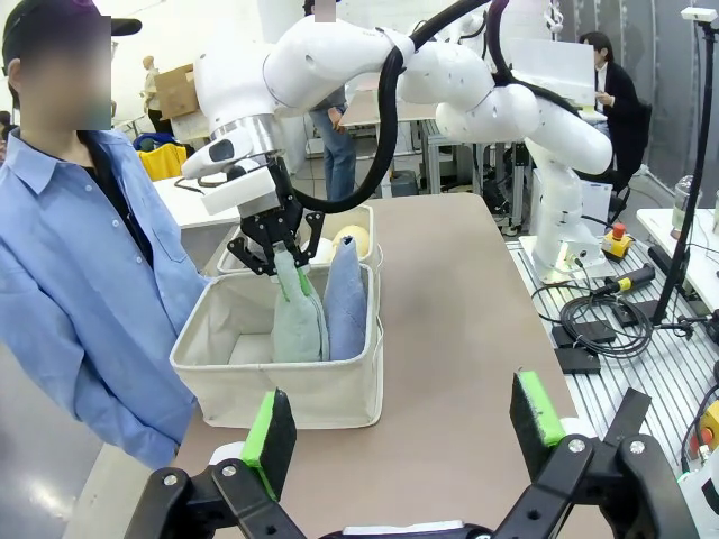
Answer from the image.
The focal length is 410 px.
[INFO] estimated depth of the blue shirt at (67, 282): 0.537 m
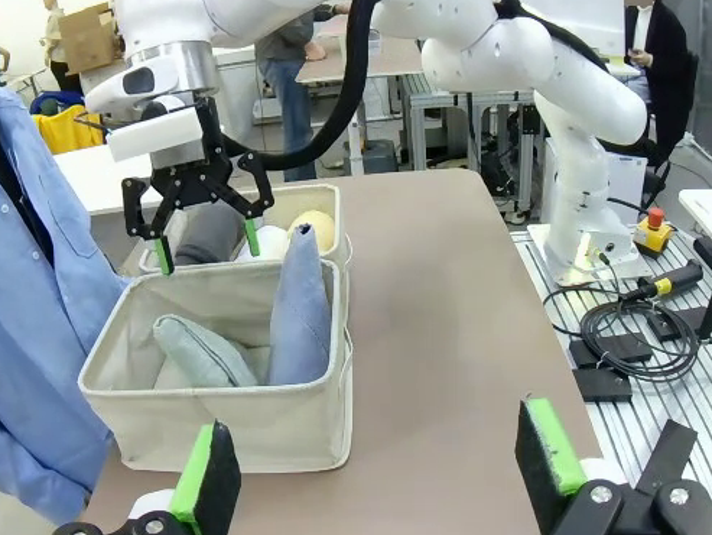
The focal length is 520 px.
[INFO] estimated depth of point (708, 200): 1.120 m
